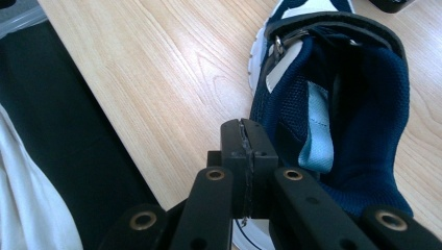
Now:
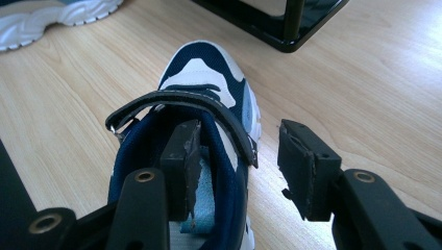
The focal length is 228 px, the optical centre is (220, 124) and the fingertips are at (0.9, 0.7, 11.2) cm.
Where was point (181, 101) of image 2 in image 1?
[365, 28]
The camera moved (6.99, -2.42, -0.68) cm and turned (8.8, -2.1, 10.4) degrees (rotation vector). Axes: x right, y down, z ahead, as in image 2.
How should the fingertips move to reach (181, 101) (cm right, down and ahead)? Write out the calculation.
Match in image 1: (365, 28)
Lens distortion: small
Corrected for the turn = (365, 28) rotated by (-8.8, 2.1, -10.4) degrees = (352, 41)
Parallax in x = 352 - 181 = 171 px
Pixels from centre = 352 - 220 = 132 px
Depth = (focal length * move right - pixels from centre * move ahead) / parallax = (228 * 6.99 - 132 * (-0.68)) / 171 = (1593.72 - (-89.76)) / 171 = 1683.48 / 171 = 9.8 cm
Right of the camera = (x - centre x) * depth / focal length = (181 - 220) * 9.8 / 228 = -1.7 cm
Down from the camera = (y - centre y) * depth / focal length = (101 - 124) * 9.8 / 228 = -1.0 cm
Offset = (right, down, depth) - fingertips = (-1.7, -1.0, 9.8) - (0.9, 0.7, 11.2) = (-2.6, -1.7, -1.4) cm
If I closed now, would that point be between the fingertips? no
